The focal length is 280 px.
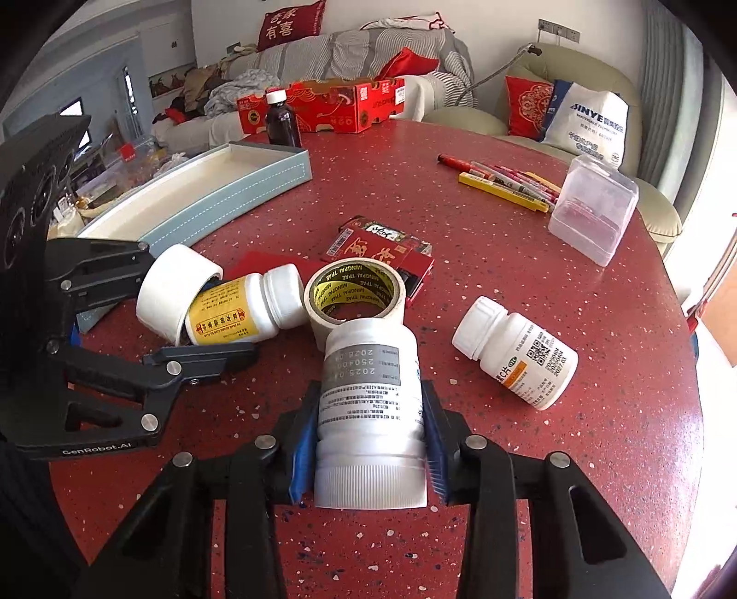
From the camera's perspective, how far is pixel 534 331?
0.110 meters

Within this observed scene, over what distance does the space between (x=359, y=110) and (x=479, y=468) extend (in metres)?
0.500

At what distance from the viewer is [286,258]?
0.181 m

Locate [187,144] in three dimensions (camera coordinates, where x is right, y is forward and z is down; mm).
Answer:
(-1405, 1537, -1306)

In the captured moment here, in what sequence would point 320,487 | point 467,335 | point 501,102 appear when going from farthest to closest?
point 501,102 > point 467,335 > point 320,487

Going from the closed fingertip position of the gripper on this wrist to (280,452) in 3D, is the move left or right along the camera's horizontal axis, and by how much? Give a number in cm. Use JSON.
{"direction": "left", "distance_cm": 2.8}

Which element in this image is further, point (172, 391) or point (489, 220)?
point (489, 220)

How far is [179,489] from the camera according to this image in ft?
0.167

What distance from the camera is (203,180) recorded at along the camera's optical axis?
1.053ft

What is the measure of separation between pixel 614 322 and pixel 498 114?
139.5 centimetres

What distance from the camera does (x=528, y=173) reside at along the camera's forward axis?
0.966 feet

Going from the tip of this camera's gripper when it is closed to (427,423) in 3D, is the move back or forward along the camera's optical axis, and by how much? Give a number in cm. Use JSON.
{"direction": "back", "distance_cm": 4.0}

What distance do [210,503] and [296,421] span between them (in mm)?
41

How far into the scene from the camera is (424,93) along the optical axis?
30.48 inches

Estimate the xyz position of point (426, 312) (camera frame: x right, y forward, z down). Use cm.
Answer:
(3.2, 16.1, -0.2)

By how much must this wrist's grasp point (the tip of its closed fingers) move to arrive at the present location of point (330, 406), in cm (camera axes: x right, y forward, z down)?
(-1.5, -3.8, -0.6)

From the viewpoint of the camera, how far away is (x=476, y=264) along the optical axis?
0.188 m

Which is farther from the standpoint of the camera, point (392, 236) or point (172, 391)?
point (392, 236)

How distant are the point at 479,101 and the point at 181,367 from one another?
5.598ft

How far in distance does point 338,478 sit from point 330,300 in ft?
0.316

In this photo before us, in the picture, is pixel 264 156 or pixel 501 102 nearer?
pixel 264 156

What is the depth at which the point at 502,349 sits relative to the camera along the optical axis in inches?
4.41

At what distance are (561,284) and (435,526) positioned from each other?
0.590ft

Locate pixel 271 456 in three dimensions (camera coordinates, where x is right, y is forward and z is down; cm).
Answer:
(-2.8, 7.1, 4.0)

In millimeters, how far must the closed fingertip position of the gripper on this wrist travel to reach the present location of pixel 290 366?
46

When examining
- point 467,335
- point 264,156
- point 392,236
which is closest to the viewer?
point 467,335

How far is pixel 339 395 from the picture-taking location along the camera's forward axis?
0.299ft
